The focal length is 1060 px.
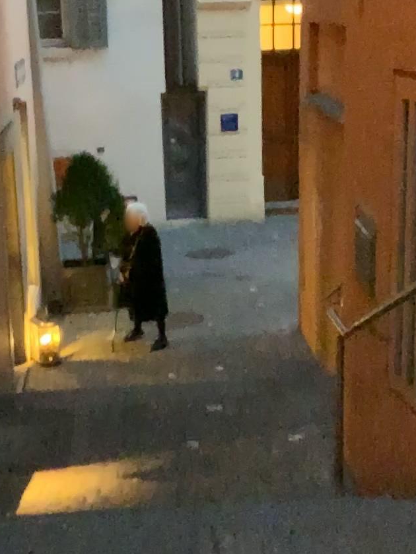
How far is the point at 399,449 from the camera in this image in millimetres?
4413

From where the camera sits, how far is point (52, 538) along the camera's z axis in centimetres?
329

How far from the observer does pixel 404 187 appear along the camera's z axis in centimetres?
417

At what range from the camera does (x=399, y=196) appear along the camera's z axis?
4225mm

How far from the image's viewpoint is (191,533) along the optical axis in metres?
3.26

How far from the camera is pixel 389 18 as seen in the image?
14.0 feet

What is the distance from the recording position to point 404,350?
14.1 ft

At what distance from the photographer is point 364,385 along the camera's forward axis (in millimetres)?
4561
